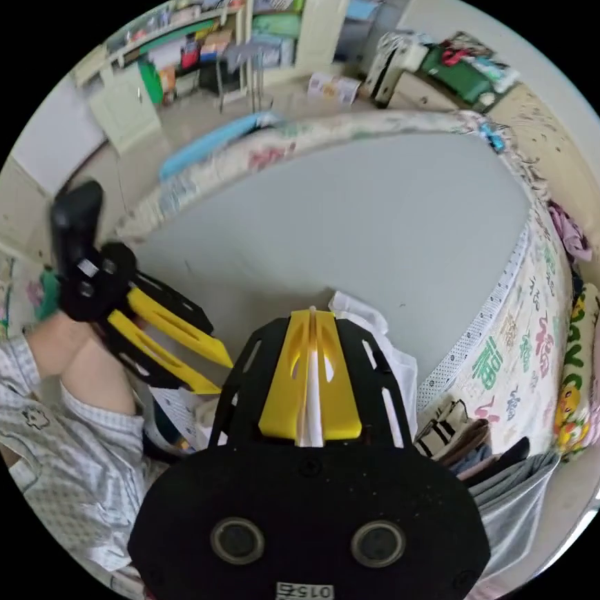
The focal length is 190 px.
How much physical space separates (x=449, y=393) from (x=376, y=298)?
32.8 centimetres

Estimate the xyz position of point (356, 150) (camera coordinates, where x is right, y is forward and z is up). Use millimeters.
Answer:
(156, 463, 439)

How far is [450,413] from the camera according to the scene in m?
0.34

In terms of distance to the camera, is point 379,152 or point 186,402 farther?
point 379,152

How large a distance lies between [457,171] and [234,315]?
0.95m

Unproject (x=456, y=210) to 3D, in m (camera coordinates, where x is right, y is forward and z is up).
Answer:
(0.496, 0.474, 0.305)

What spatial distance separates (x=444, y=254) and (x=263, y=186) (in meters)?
0.49

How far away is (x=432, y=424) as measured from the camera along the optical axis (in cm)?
34.5

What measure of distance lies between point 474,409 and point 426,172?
748 mm

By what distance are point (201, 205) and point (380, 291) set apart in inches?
17.64

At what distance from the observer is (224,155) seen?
0.45m

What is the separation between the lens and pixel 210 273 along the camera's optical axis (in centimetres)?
37.1

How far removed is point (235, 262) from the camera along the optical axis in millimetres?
373

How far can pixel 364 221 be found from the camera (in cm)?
40.0

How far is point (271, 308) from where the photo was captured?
358mm

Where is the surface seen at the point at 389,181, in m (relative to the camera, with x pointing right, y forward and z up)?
(0.234, 0.441, 0.322)

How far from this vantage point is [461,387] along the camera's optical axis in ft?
1.22

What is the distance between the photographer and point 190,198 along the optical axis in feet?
1.34

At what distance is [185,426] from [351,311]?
16.10 inches
